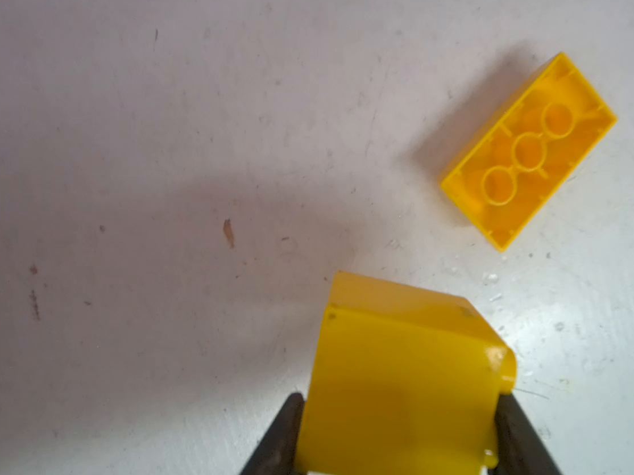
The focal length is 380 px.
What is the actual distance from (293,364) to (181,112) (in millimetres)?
97

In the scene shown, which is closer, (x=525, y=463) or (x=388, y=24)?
(x=525, y=463)

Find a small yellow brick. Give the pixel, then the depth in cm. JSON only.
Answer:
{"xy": [398, 398], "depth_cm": 8.2}

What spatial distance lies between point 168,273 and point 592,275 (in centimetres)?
16.9

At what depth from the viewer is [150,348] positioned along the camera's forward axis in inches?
6.15

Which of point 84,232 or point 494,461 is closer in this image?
point 494,461

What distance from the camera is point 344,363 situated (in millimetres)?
83

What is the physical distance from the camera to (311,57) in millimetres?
143

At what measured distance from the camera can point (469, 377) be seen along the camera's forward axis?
8.1cm

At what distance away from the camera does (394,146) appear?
0.474 ft

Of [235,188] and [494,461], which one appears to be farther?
[235,188]

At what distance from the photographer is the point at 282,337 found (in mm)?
154

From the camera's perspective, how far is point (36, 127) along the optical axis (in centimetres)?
15.1

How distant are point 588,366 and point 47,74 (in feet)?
0.77

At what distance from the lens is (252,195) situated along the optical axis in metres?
0.15

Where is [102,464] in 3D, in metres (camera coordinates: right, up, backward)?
(-0.074, -0.075, -0.161)

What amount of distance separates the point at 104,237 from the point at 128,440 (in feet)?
0.23

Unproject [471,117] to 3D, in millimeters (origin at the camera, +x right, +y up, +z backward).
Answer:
(62, 45, -142)

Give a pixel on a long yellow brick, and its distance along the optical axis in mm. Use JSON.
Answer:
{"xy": [528, 151], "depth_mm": 124}
